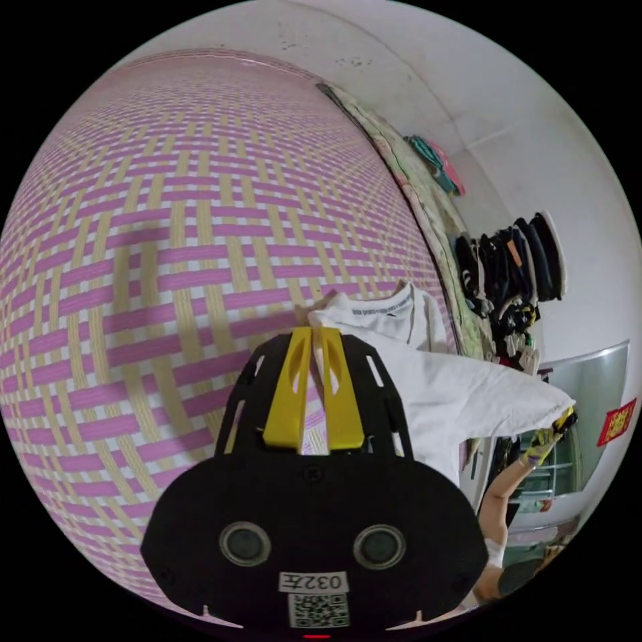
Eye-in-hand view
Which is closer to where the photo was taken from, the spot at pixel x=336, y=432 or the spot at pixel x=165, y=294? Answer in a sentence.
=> The closer one is the spot at pixel x=336, y=432.
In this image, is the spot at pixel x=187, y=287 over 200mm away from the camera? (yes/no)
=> no
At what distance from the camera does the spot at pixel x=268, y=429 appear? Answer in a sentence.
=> It's roughly 64mm from the lens.
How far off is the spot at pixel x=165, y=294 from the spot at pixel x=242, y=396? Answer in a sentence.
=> That's roughly 90mm.
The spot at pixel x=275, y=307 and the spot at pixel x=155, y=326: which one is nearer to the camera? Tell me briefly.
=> The spot at pixel x=155, y=326, by the look of it.
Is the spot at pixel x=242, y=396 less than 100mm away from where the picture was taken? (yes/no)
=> yes
